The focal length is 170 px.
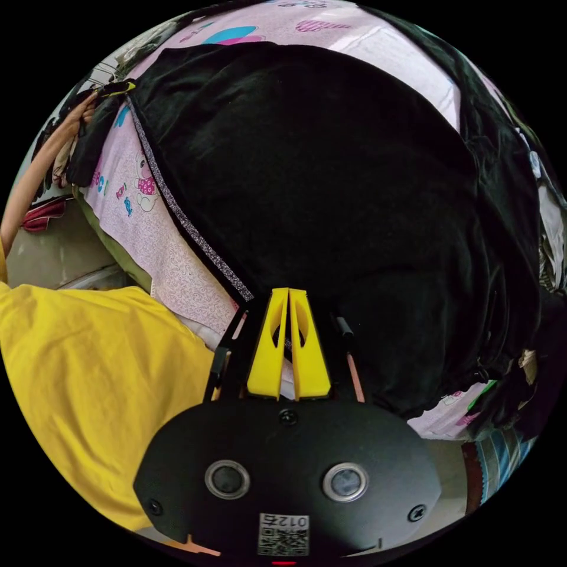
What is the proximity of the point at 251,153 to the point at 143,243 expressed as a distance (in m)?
0.257

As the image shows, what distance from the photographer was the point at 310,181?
0.485 ft

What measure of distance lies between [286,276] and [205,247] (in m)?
0.105

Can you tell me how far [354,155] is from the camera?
0.126m

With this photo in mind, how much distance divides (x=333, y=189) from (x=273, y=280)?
4.83 inches

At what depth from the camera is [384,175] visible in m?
0.126

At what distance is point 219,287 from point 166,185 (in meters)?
0.164

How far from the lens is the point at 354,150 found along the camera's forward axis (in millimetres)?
124

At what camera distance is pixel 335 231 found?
162 mm

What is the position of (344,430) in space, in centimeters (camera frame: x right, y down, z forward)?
(2.0, 4.5, 3.9)

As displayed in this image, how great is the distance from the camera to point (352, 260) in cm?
16.8

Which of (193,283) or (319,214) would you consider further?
(193,283)

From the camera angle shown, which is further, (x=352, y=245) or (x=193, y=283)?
(x=193, y=283)

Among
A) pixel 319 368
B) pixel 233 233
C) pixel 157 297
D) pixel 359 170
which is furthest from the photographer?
pixel 157 297

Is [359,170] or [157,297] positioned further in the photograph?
[157,297]

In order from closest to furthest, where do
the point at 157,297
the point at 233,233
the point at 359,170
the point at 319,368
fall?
the point at 319,368 < the point at 359,170 < the point at 233,233 < the point at 157,297

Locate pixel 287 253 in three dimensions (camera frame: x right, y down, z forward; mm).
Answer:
(6, -40, 184)

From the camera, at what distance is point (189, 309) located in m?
0.250

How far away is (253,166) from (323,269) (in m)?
0.140

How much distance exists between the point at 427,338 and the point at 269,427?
9.57 inches

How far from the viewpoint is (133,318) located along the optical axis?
0.637 feet

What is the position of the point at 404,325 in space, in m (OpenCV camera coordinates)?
(0.155, 0.046, 0.174)

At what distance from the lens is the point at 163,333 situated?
21.8cm
